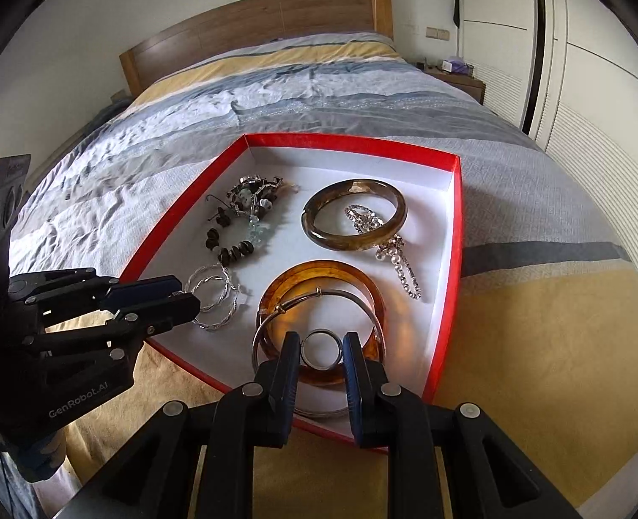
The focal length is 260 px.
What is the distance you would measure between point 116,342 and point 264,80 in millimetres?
869

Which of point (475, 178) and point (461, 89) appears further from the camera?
point (461, 89)

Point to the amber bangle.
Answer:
(282,290)

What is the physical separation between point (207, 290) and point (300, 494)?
14.4 centimetres

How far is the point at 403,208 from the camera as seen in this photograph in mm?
170

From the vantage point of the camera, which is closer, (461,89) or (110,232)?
(110,232)

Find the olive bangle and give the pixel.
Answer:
(354, 216)

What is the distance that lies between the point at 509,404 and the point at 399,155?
0.638ft

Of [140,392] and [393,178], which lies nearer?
[140,392]

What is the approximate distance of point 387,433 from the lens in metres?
0.058

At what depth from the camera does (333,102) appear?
1.350 ft

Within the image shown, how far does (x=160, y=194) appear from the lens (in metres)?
0.267

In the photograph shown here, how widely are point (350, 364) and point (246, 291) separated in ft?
0.332

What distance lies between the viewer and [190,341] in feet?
0.495

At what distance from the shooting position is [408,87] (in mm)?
479

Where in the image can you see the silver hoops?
(214, 298)

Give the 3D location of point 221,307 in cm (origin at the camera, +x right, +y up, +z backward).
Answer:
(-6.5, -3.2, -16.4)

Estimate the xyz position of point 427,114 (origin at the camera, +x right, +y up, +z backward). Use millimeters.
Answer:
(170, 233, -343)

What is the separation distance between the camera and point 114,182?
0.345 meters

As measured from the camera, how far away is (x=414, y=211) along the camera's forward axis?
0.190 meters

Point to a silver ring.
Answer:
[322, 351]
